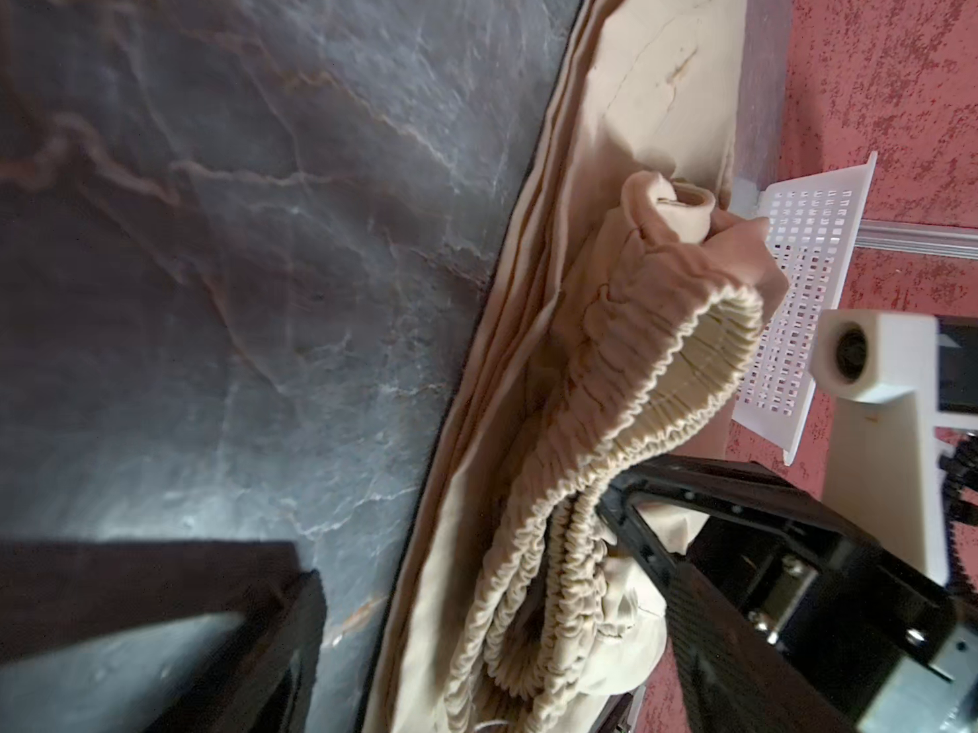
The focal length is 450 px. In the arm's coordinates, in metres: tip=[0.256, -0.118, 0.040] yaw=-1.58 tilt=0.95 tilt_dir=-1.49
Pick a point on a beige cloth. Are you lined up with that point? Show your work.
Beige cloth: pixel (648, 80)
Spot straight below the gripper: (379, 521)
Gap right in the picture ≈ 0.119 m
Gap up in the picture ≈ 0.100 m
Picture right, in the arm's axes = (cos(yaw), sin(yaw)) = (cos(-1.58), sin(-1.58)) = (-0.009, -1.000)
Picture up, in the arm's axes = (-sin(yaw), cos(yaw)) = (1.000, -0.009)
Move = gap right · picture right + gap up · picture up = 0.119 · (-0.009, -1.000) + 0.100 · (1.000, -0.009) = (0.099, -0.120) m
New position = tip + move = (0.256, -0.118) + (0.099, -0.120) = (0.355, -0.238) m
Length of the move = √(0.099² + (-0.120)²) = 0.156 m
Lined up (within 0.02 m)? 0.156 ≥ 0.02, so no
